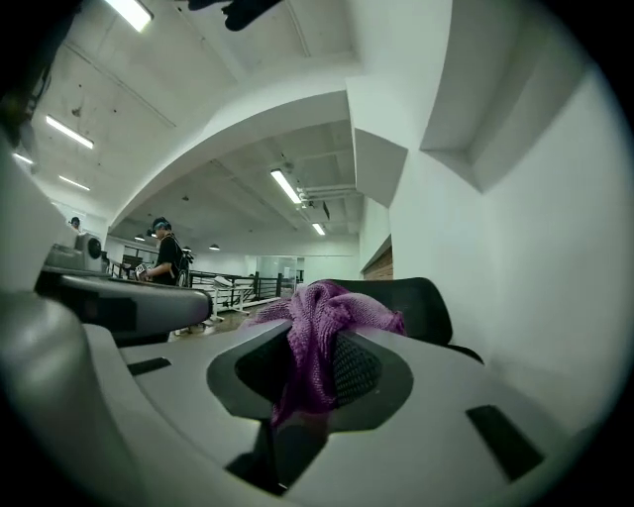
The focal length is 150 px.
Relative to the camera, is the point at (379, 155) farther off than the point at (317, 131)? No.
Camera-to-point at (390, 190) range? Answer in a sentence. The camera is separated from the point at (390, 190) by 59.8 cm.
Which would the camera see as farther away: the point at (265, 340) or the point at (205, 160)? Answer in a sentence. Measured from the camera, the farther of the point at (265, 340) and the point at (205, 160) is the point at (205, 160).
